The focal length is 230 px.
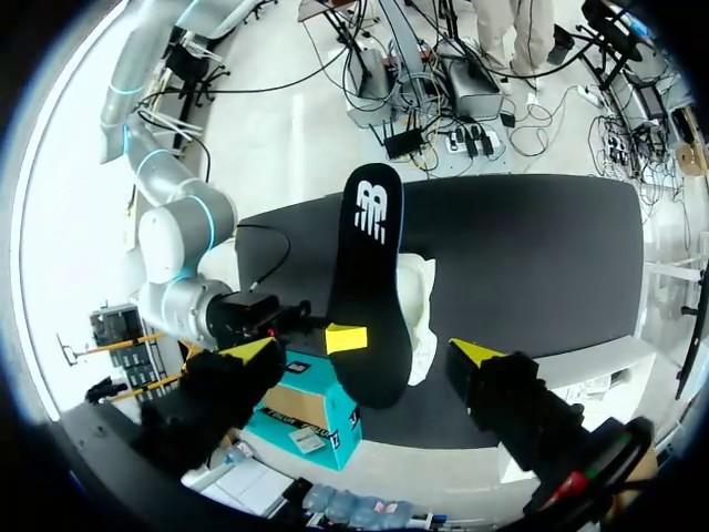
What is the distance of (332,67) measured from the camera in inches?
52.70

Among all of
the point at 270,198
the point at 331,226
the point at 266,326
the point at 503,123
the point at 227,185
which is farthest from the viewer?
the point at 227,185

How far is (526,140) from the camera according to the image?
36.93 inches

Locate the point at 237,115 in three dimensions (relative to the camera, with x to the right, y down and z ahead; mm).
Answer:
(-1239, -1417, 1751)

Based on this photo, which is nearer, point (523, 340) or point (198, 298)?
point (198, 298)

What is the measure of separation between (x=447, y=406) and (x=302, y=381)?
35.2 cm

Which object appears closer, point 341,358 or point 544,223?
point 341,358

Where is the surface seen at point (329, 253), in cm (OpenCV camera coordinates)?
(-7.8, -1.3, 55.3)

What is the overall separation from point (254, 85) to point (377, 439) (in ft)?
9.068

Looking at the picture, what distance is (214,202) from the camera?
29.3 cm

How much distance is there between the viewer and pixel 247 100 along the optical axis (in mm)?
1699

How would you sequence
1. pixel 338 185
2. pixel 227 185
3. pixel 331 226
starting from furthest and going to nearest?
pixel 227 185 → pixel 338 185 → pixel 331 226

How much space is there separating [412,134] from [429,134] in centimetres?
8.6

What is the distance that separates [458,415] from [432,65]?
4.504 ft

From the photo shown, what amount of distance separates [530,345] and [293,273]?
0.609 m

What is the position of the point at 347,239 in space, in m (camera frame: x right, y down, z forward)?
(-0.014, -0.017, 0.217)

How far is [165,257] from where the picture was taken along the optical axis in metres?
0.223

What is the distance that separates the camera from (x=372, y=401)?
0.737ft

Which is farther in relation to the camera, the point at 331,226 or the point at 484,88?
the point at 484,88

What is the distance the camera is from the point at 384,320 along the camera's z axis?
8.34 inches

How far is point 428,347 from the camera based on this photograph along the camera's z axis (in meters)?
0.430

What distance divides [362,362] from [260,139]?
197.3cm

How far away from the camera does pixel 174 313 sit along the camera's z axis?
0.224 m
